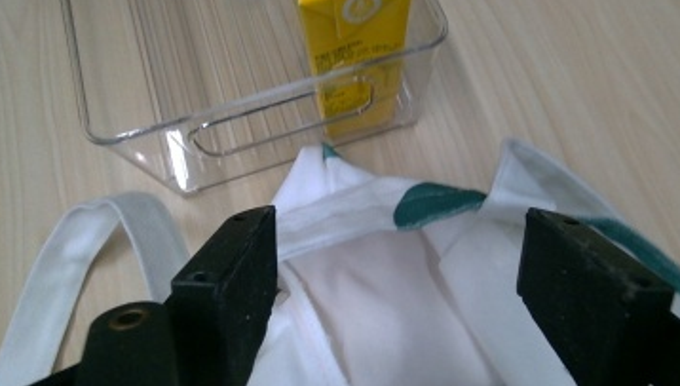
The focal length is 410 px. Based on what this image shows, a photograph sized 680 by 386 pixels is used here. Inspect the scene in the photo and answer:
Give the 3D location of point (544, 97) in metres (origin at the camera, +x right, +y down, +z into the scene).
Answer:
(0.126, -0.059, 0.250)

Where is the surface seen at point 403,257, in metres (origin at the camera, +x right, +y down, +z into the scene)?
(0.033, 0.033, 0.210)

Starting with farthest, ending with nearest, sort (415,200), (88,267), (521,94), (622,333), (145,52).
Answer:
(145,52), (521,94), (88,267), (415,200), (622,333)

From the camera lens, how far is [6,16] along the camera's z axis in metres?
0.286

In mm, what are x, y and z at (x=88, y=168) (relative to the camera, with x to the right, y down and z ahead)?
(-148, -14, 250)

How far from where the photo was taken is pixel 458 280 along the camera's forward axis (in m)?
0.194

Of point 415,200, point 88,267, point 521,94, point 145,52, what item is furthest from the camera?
point 145,52

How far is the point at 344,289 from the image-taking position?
20.0 cm

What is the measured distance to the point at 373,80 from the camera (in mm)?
185

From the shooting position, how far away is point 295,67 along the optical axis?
0.263 meters

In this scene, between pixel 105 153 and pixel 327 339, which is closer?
pixel 327 339

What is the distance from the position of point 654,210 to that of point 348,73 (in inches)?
7.63

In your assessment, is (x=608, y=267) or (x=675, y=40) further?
(x=675, y=40)

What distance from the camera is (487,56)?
0.259 m

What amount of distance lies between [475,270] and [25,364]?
225 millimetres

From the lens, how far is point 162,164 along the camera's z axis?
0.198 m

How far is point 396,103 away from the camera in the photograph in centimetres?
21.6

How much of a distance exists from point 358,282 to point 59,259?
0.157 metres

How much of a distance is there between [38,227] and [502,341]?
0.255 m

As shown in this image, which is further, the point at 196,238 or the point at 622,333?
the point at 196,238

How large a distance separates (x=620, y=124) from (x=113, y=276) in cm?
30.7

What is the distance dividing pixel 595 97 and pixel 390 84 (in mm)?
145

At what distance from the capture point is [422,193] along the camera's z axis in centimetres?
17.3
